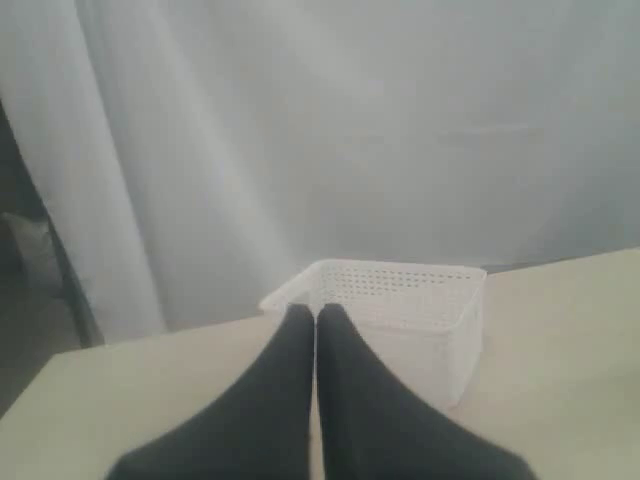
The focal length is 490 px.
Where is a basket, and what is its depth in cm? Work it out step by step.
Position in the image: (399, 300)
Edges: (318, 261), (480, 350)
Apparent size = sqrt((480 - 318)^2 + (350 - 261)^2) = 185 px
True size ≈ 24.2 cm
Depth = focal length * true size / apparent size = 490 * 24.2 / 185 = 64.1 cm
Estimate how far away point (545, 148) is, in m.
1.013
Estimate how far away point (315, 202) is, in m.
0.996
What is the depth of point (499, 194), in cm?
103.9
